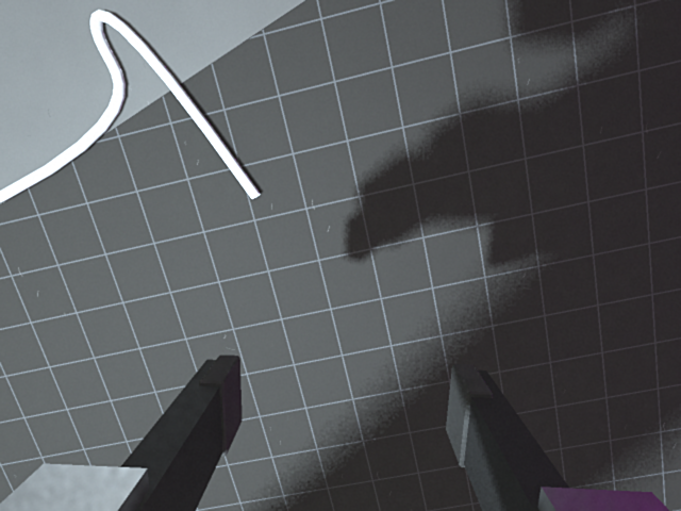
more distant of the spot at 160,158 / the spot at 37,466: the spot at 37,466
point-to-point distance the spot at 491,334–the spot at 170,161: 236 millimetres
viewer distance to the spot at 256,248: 231 millimetres
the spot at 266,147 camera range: 219 millimetres
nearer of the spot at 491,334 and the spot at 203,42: the spot at 203,42
